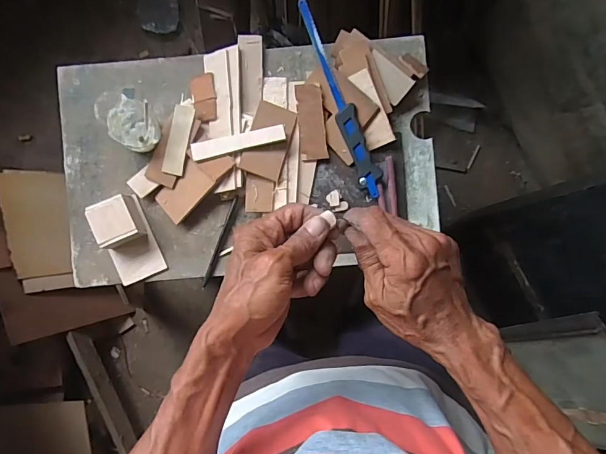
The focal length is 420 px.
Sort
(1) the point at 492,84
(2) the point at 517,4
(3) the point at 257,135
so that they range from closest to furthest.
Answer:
(3) the point at 257,135 < (2) the point at 517,4 < (1) the point at 492,84

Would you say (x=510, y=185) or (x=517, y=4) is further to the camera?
(x=510, y=185)

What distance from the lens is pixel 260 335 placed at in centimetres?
31.4

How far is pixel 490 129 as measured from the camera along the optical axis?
1215mm

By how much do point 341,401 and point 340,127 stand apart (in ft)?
1.343

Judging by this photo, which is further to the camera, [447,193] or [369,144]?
[447,193]

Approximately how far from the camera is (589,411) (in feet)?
2.551

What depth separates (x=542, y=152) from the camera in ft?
3.735

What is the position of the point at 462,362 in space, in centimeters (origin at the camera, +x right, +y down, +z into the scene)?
(11.9, 10.2, 30.8)

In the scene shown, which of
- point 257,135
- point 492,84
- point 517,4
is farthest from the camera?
point 492,84

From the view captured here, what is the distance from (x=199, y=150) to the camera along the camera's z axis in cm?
63.5

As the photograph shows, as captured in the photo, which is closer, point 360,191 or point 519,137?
point 360,191

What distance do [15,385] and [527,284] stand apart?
4.314 feet

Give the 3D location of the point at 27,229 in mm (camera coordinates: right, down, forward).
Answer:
(-658, 9, 996)

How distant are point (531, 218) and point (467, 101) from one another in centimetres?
47.7

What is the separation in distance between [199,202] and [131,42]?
882 millimetres

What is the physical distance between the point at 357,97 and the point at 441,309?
412 mm

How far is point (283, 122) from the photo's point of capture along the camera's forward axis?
2.134ft

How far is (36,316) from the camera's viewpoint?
992 mm

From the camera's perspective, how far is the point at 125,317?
1.192 metres

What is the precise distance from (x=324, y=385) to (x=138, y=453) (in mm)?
192

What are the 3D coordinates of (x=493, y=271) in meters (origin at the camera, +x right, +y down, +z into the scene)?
(0.460, 0.110, 1.022)

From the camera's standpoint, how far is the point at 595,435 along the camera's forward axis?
785mm
